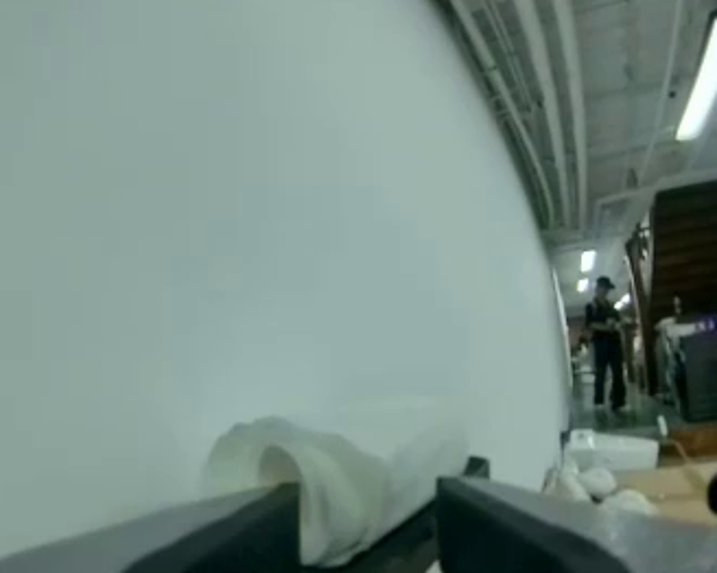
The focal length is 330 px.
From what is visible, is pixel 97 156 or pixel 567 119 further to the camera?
pixel 567 119

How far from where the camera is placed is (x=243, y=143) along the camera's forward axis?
0.617 feet

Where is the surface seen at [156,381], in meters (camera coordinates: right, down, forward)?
(-0.082, 0.037, 0.117)

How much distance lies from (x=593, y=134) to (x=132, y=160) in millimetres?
3172

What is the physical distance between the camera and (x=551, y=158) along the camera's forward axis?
91.89 inches

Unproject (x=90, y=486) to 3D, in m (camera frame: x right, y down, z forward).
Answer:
(-0.095, 0.068, 0.084)

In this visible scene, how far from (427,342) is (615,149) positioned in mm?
3226

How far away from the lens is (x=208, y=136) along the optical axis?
0.548 feet

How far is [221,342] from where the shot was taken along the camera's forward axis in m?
0.15

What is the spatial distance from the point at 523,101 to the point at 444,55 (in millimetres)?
1198

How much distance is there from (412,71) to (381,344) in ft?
1.79

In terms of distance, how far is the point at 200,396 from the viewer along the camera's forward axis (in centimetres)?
13.2

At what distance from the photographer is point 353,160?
30.0 cm

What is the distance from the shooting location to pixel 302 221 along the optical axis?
22.1cm

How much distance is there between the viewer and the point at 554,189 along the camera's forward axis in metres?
2.73

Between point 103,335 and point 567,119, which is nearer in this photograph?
point 103,335

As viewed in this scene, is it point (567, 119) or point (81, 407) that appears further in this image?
point (567, 119)
